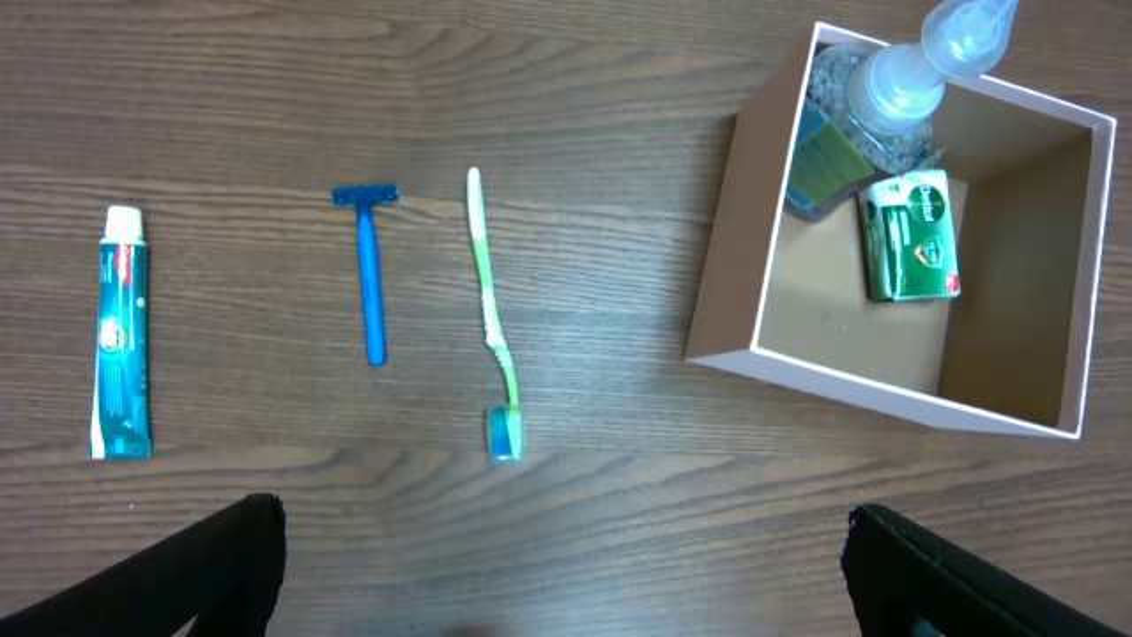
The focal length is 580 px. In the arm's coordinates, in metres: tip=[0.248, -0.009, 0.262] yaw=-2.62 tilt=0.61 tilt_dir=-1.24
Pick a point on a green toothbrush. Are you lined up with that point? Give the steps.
Green toothbrush: pixel (504, 416)
Spot straight below the gripper: (509, 433)
Offset right in the picture: about -0.003 m
Offset up in the picture: about 0.010 m
Picture right, in the arm's axes = (cos(yaw), sin(yaw)) = (cos(-2.62), sin(-2.62)) = (-0.867, -0.498)
Picture up, in the arm's axes = (-sin(yaw), cos(yaw)) = (0.498, -0.867)
Move = offset right * picture right + offset up * picture up = -0.003 * (-0.867, -0.498) + 0.010 * (0.498, -0.867) = (0.008, -0.007) m
New position = tip + move = (0.248, -0.009) + (0.008, -0.007) = (0.256, -0.016) m
Distance to move = sqrt(0.008^2 + (-0.007)^2) = 0.011 m
Lined up (within 0.02 m)? 0.011 < 0.02, so yes
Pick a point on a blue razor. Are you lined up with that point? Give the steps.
Blue razor: pixel (363, 197)
Spot straight below the gripper: (509, 433)
Offset right in the picture: about -0.096 m
Offset up in the picture: about 0.146 m
Picture right, in the arm's axes = (cos(yaw), sin(yaw)) = (cos(-2.62), sin(-2.62)) = (-0.867, -0.498)
Picture up, in the arm's axes = (-sin(yaw), cos(yaw)) = (0.498, -0.867)
Move = offset right * picture right + offset up * picture up = -0.096 * (-0.867, -0.498) + 0.146 * (0.498, -0.867) = (0.156, -0.079) m
New position = tip + move = (0.248, -0.009) + (0.156, -0.079) = (0.404, -0.088) m
Distance to move = sqrt(0.156^2 + (-0.079)^2) = 0.175 m
Lined up (within 0.02 m)? 0.175 >= 0.02, so no
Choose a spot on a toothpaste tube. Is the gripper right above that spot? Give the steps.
Toothpaste tube: pixel (119, 414)
Spot straight below the gripper: (509, 433)
Offset right in the picture: about -0.225 m
Offset up in the picture: about 0.008 m
Picture right, in the arm's axes = (cos(yaw), sin(yaw)) = (cos(-2.62), sin(-2.62)) = (-0.867, -0.498)
Picture up, in the arm's axes = (-sin(yaw), cos(yaw)) = (0.498, -0.867)
Move = offset right * picture right + offset up * picture up = -0.225 * (-0.867, -0.498) + 0.008 * (0.498, -0.867) = (0.199, 0.105) m
New position = tip + move = (0.248, -0.009) + (0.199, 0.105) = (0.447, 0.096) m
Distance to move = sqrt(0.199^2 + 0.105^2) = 0.225 m
Lined up (within 0.02 m)? 0.225 >= 0.02, so no
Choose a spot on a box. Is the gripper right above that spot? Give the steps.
Box: pixel (968, 363)
Spot straight below the gripper: (509, 433)
Offset right in the picture: about 0.302 m
Offset up in the picture: about 0.047 m
Picture right, in the arm's axes = (cos(yaw), sin(yaw)) = (cos(-2.62), sin(-2.62)) = (-0.867, -0.498)
Picture up, in the arm's axes = (-sin(yaw), cos(yaw)) = (0.498, -0.867)
Move = offset right * picture right + offset up * picture up = 0.302 * (-0.867, -0.498) + 0.047 * (0.498, -0.867) = (-0.238, -0.191) m
New position = tip + move = (0.248, -0.009) + (-0.238, -0.191) = (0.010, -0.200) m
Distance to move = sqrt((-0.238)^2 + (-0.191)^2) = 0.305 m
Lined up (within 0.02 m)? 0.305 >= 0.02, so no
